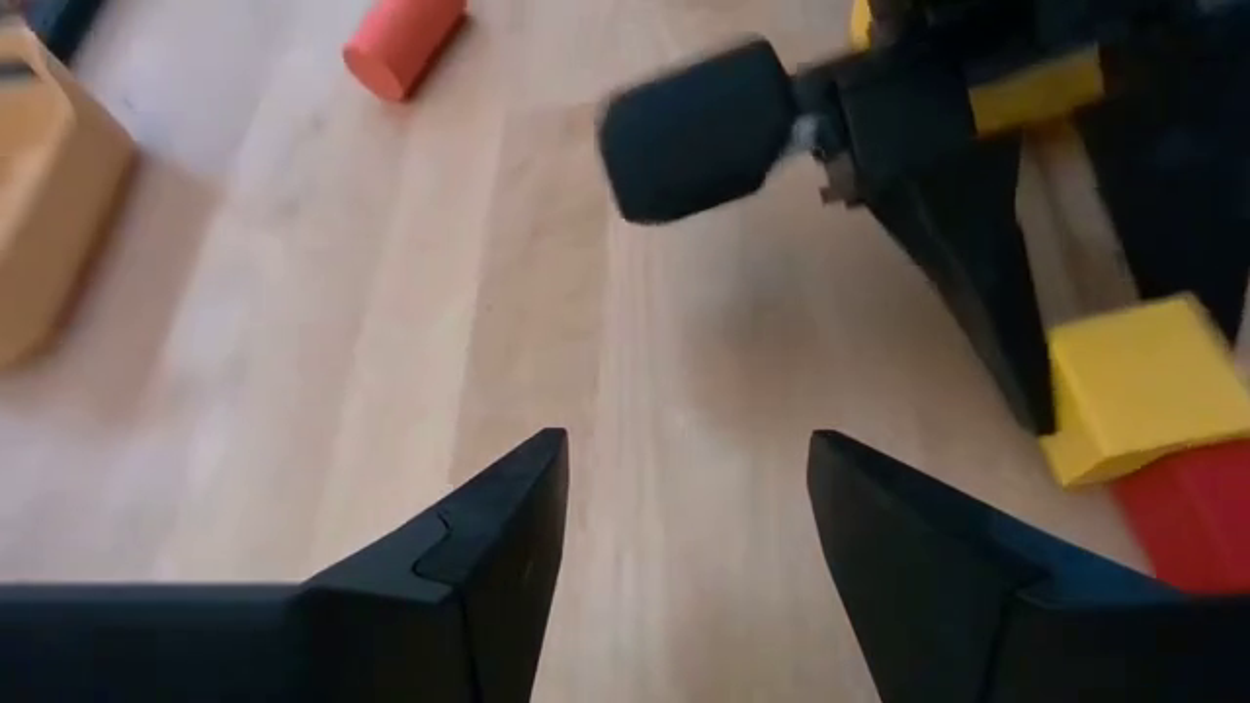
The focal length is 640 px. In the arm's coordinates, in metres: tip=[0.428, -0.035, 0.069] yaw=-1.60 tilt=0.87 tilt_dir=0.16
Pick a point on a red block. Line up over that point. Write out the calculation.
Red block: at (1182, 498)
Spot straight below the gripper: (727, 553)
Gap right in the image ≈ 0.097 m
Gap up in the image ≈ 0.001 m
Image right, in the arm's axes = (cos(yaw), sin(yaw)) = (cos(-1.60), sin(-1.60)) = (-0.029, -1.000)
Image up, in the arm's axes = (-sin(yaw), cos(yaw)) = (1.000, -0.029)
Move = gap right · image right + gap up · image up = 0.097 · (-0.029, -1.000) + 0.001 · (1.000, -0.029) = (-0.002, -0.097) m
Goal = tip + move = (0.428, -0.035) + (-0.002, -0.097) = (0.426, -0.132) m
Length of the move = √((-0.002)² + (-0.097)²) = 0.097 m
Lined up before the move (within 0.02 m)? 0.097 ≥ 0.02, so no
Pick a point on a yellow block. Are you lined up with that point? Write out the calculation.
Yellow block: at (1153, 399)
Spot straight below the gripper: (727, 553)
Gap right in the image ≈ 0.093 m
Gap up in the image ≈ 0.018 m
Image right, in the arm's axes = (cos(yaw), sin(yaw)) = (cos(-1.60), sin(-1.60)) = (-0.029, -1.000)
Image up, in the arm's axes = (-sin(yaw), cos(yaw)) = (1.000, -0.029)
Move = gap right · image right + gap up · image up = 0.093 · (-0.029, -1.000) + 0.018 · (1.000, -0.029) = (0.015, -0.094) m
Goal = tip + move = (0.428, -0.035) + (0.015, -0.094) = (0.443, -0.129) m
Length of the move = √(0.015² + (-0.094)²) = 0.095 m
Lined up (within 0.02 m)? 0.095 ≥ 0.02, so no
